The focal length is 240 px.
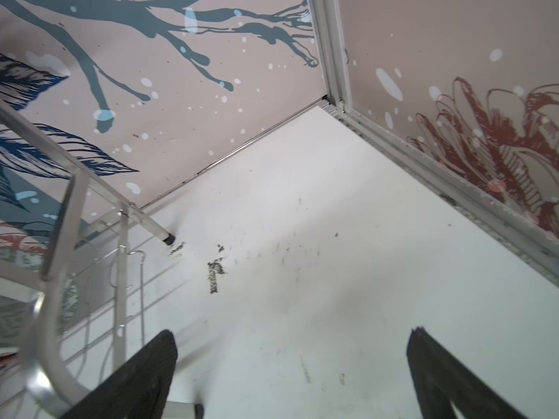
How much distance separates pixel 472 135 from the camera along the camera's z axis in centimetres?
27.0

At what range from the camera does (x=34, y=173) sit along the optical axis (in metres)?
0.422

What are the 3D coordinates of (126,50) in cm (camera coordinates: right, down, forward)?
(-23.1, -22.7, 36.8)

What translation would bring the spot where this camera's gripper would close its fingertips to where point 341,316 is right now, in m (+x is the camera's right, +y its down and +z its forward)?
(0.058, 0.051, 0.138)

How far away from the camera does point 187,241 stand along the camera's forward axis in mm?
376

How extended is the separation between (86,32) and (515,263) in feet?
1.900

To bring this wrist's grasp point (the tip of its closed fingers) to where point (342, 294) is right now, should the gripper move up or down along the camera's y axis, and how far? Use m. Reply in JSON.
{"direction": "down", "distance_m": 0.034}

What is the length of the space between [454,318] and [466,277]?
1.58 inches

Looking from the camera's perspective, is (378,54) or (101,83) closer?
(378,54)

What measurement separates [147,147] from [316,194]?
1.109ft

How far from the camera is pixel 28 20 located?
1.056 feet

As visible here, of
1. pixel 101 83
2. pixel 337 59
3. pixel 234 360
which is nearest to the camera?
pixel 234 360

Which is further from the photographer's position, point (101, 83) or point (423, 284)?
point (101, 83)

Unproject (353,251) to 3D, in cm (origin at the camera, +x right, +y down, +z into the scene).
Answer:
(8.5, 4.5, 26.7)

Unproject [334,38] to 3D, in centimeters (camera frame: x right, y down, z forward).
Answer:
(10.0, -29.1, 41.8)

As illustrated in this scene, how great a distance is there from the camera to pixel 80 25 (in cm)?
33.8

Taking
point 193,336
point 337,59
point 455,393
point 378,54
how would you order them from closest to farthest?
1. point 455,393
2. point 193,336
3. point 378,54
4. point 337,59

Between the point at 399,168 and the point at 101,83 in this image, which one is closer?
the point at 399,168

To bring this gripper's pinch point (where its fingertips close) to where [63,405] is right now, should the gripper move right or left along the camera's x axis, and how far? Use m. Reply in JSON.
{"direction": "left", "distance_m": 0.125}

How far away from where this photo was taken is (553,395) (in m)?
0.154

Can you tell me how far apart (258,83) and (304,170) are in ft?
0.674

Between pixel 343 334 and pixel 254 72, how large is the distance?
42.9 cm

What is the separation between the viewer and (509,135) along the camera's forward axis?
23.1 centimetres

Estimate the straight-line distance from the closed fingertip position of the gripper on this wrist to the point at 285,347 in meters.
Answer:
0.161

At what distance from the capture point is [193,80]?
419mm

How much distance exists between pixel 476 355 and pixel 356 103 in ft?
1.443

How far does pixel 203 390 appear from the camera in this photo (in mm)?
241
